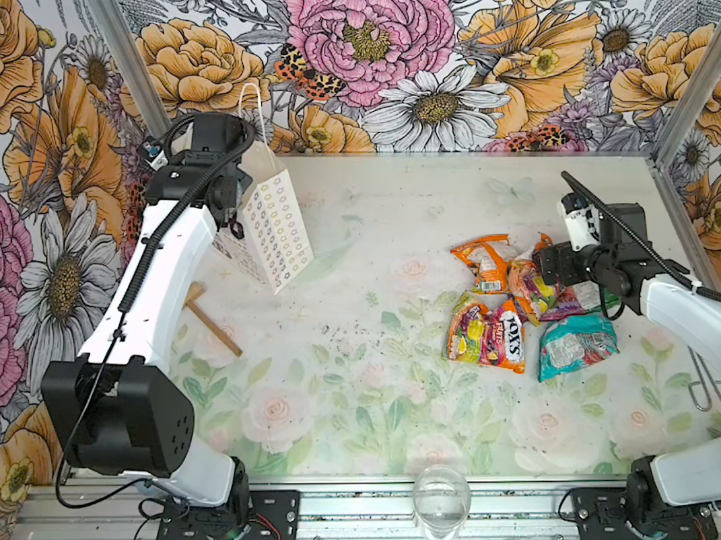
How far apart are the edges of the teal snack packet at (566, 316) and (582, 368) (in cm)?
9.2
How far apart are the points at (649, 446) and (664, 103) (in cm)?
73.8
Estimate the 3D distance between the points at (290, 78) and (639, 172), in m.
0.847
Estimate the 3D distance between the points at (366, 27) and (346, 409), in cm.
71.5
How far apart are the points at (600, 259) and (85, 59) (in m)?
0.951
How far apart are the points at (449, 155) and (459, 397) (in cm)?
61.2
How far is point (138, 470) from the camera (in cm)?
45.4
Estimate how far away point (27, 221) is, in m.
0.782
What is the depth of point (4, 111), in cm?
73.4
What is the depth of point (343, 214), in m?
1.130
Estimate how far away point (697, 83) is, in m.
1.095
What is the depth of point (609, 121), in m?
1.208
